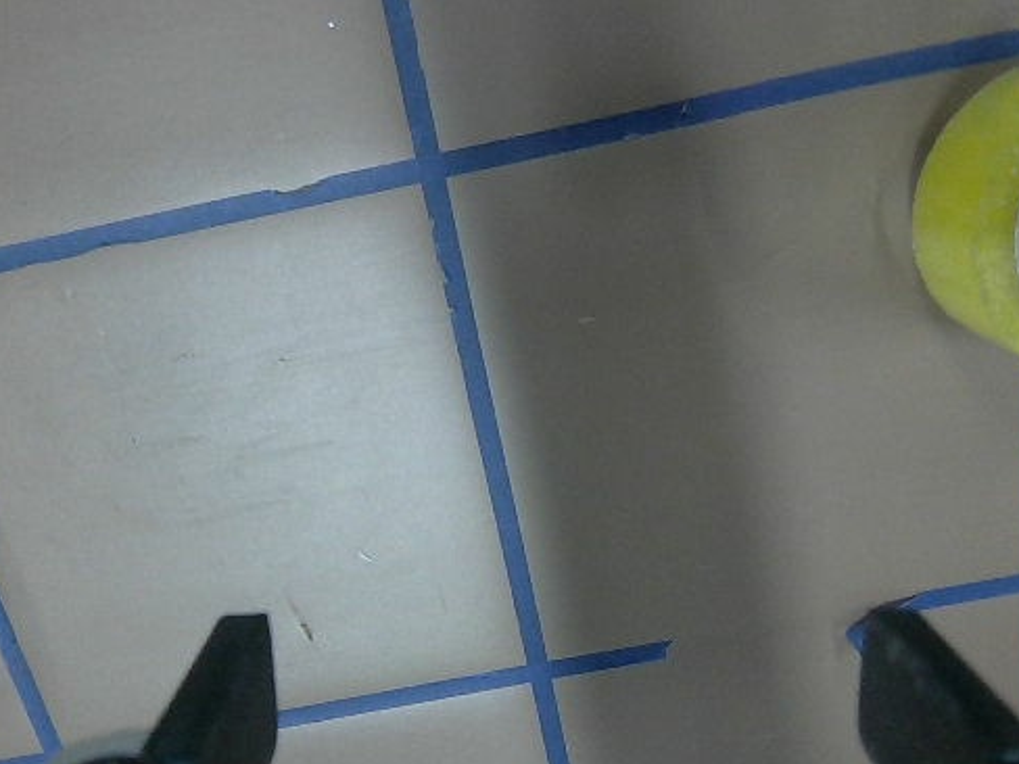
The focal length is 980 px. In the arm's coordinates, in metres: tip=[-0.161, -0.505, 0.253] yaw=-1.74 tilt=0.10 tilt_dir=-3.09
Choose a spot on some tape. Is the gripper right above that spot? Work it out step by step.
Tape: at (1001, 142)
Where the gripper would land: (522, 304)
Error right in the picture ≈ 0.166 m
Error up in the picture ≈ 0.064 m
Picture right, in the arm's axes = (cos(yaw), sin(yaw)) = (cos(-1.74), sin(-1.74)) = (-0.168, -0.986)
Picture up, in the arm's axes = (-sin(yaw), cos(yaw)) = (0.986, -0.168)
Move = error right × picture right + error up × picture up = 0.166 × (-0.168, -0.986) + 0.064 × (0.986, -0.168) = (0.035, -0.174) m
Goal = tip + move = (-0.161, -0.505) + (0.035, -0.174) = (-0.126, -0.679) m
Length of the move = √(0.035² + (-0.174)²) = 0.177 m
Lined up (within 0.02 m)? 0.177 ≥ 0.02, so no
